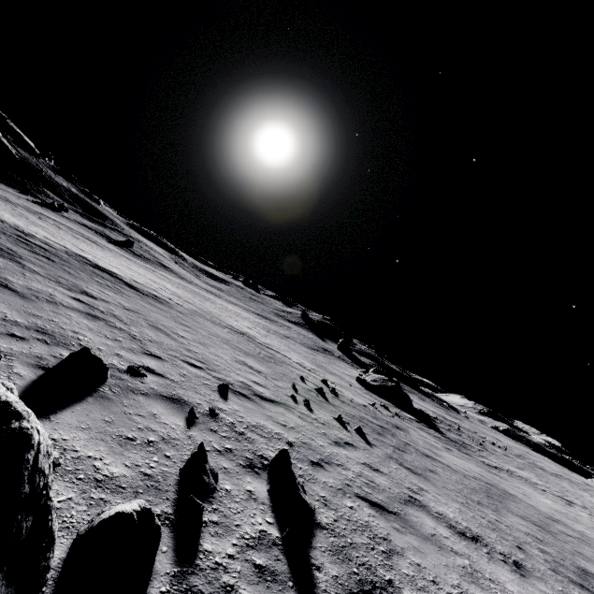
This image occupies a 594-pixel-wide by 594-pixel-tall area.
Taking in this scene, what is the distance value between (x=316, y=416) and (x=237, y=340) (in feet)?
25.4

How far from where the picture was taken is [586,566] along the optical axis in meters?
8.50

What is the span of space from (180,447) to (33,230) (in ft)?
62.5

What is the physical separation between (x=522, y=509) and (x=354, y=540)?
11.7 meters

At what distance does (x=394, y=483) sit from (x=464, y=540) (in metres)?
1.64

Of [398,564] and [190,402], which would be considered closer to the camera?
[398,564]

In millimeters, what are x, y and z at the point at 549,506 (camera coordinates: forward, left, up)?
(15700, -13280, -11039)

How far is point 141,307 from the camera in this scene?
1202cm

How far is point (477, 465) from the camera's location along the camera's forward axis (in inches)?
685

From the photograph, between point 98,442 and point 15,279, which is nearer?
point 98,442

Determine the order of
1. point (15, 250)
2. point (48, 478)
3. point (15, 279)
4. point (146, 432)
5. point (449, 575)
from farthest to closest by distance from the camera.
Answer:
point (15, 250), point (15, 279), point (449, 575), point (146, 432), point (48, 478)

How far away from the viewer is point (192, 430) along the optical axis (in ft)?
16.0

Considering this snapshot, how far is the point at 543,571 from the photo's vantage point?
6.64 meters

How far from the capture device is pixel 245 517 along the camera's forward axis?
356 cm

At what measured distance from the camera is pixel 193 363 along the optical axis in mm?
8358

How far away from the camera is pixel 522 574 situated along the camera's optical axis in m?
5.92

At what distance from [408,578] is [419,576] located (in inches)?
11.9

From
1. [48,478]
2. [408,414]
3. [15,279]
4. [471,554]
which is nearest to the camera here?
[48,478]

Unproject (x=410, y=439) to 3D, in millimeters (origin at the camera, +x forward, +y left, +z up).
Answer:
(14192, -5383, -6778)

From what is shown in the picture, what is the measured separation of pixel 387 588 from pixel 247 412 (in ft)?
13.4

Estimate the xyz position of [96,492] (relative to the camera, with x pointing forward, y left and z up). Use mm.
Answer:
(2869, 1922, -1885)

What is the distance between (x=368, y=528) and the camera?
4.72 metres

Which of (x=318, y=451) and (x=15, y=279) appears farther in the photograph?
(x=15, y=279)
